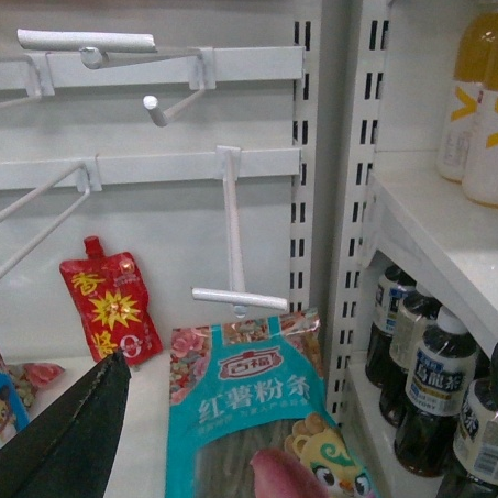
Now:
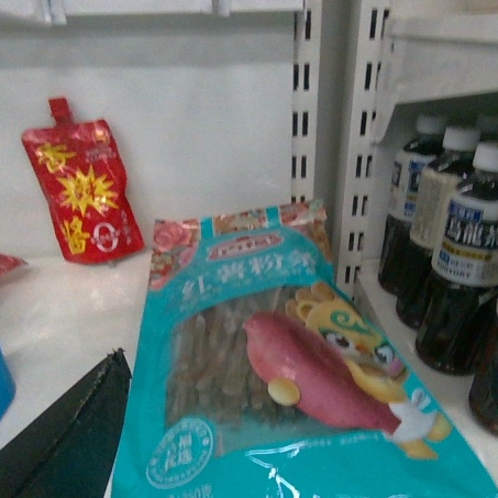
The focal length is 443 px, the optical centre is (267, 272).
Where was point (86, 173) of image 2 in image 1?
[114, 294]
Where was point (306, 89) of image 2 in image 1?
[302, 221]
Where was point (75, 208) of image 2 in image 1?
[104, 323]
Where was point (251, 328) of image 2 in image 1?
[257, 466]
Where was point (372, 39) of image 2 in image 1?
[358, 184]
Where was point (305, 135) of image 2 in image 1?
[301, 256]
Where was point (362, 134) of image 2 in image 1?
[350, 255]
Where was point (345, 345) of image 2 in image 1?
[331, 482]
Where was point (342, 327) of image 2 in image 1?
[329, 459]
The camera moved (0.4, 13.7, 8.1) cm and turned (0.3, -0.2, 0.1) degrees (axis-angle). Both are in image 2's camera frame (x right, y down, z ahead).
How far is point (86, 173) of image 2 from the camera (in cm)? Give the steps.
Match in image 1: (114, 294)
Lens distortion: small
Without the rotation = (114, 294) rotated by (-0.3, 0.2, -0.1) degrees = (116, 297)
Parallax in y = 297 - 173 = 124 px
Pixels from centre = 297 - 272 = 25 px
Depth = (focal length * move down - pixels from centre * move ahead) / parallax = (443 * 13.7 - 25 * 8.1) / 124 = (6069.1 - 202.5) / 124 = 5866.6 / 124 = 47.3 cm
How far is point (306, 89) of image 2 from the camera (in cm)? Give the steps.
Match in image 1: (302, 221)
Lens distortion: small
Without the rotation = (302, 221) rotated by (-0.3, 0.2, -0.1) degrees = (303, 223)
Parallax in y = 223 - 89 = 134 px
Pixels from centre = 223 - 272 = -49 px
Depth = (focal length * move down - pixels from centre * move ahead) / parallax = (443 * 13.7 - (-49) * 8.1) / 134 = (6069.1 - (-396.9)) / 134 = 6466 / 134 = 48.3 cm
